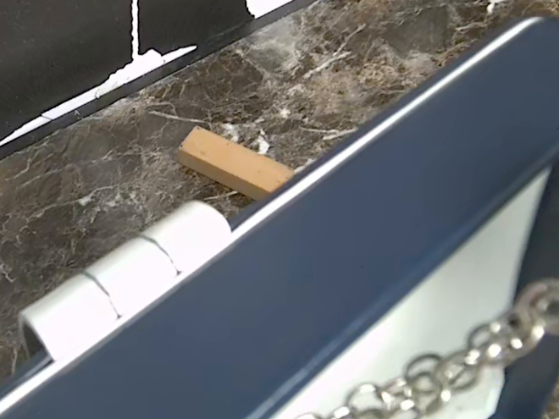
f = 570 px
How far does pixel (527,63) lie from the point of view of this shot (centimeters)?
=> Roughly 13.0 cm from the viewpoint.
Quick sanity check: pixel (271,241) more than 5.6 cm out from the camera? Return a boolean.
=> true
How far from the camera would you say pixel (29,29) is (centimeters)?
=> Estimated at 35.6 cm.
Between pixel (118,226) and pixel (166,339), what's closest to the camera?
=> Pixel (166,339) is nearer the lens.
